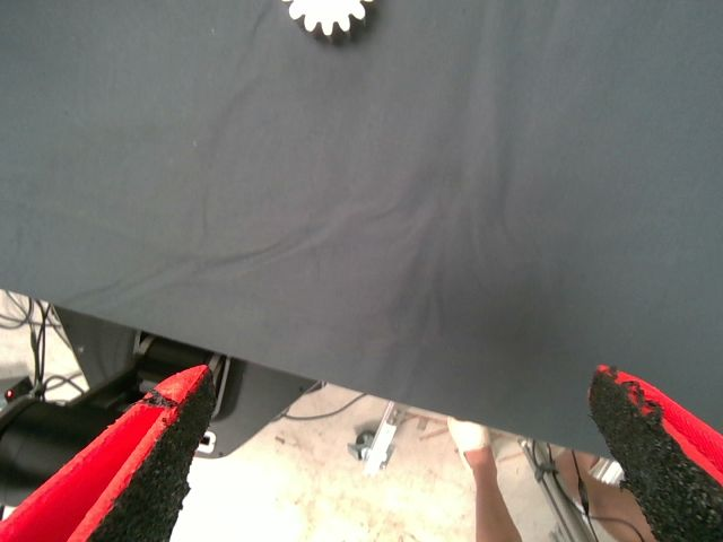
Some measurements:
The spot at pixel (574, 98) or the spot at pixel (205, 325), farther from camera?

the spot at pixel (205, 325)

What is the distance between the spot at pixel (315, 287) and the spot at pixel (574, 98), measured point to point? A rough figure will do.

around 21 centimetres

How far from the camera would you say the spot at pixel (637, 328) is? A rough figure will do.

around 31 centimetres

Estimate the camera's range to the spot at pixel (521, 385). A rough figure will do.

around 33 centimetres

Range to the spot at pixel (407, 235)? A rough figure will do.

around 30 centimetres

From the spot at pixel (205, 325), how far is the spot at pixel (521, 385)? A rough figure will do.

around 24 centimetres

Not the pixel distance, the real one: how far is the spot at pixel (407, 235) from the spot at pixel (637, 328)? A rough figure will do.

around 18 centimetres

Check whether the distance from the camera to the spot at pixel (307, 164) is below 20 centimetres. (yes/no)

no

